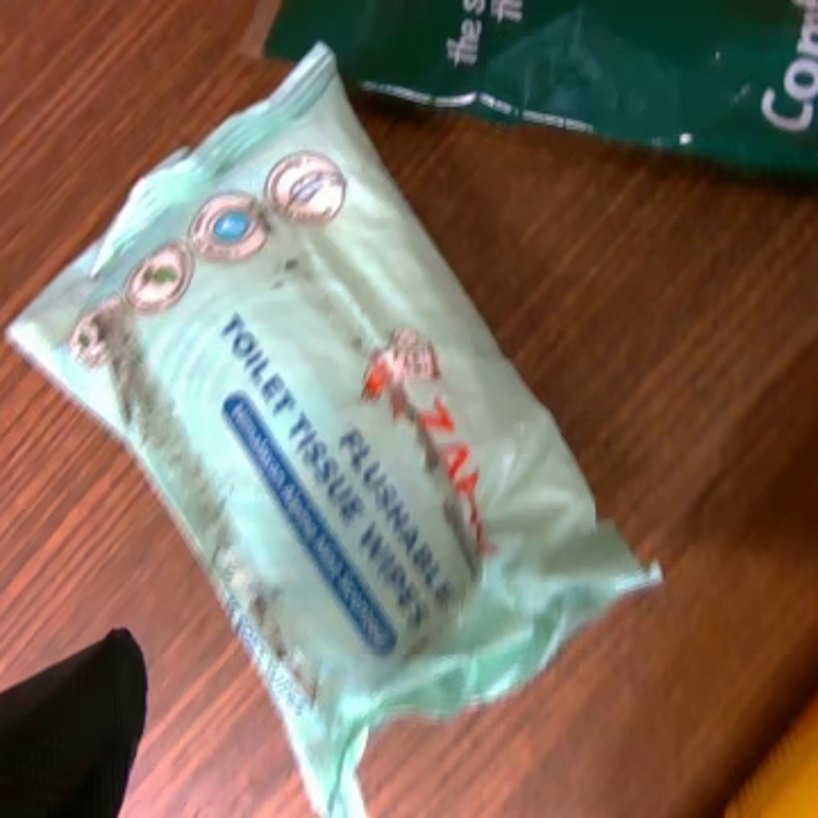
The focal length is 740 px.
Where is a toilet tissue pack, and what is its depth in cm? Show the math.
Location: (328, 457)
Opposite edges: (154, 170), (495, 697)
Size in the image = sqrt((495 - 154)^2 + (697 - 170)^2) = 628 px
Real size: about 11.3 cm
Distance from the camera = focal length * real size / size in the image = 740 * 11.3 / 628 = 13.3 cm
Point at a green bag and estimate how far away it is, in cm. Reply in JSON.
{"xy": [780, 94], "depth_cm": 13.9}
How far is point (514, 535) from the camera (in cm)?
12.6
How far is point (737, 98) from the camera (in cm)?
14.1
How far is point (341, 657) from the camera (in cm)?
11.6
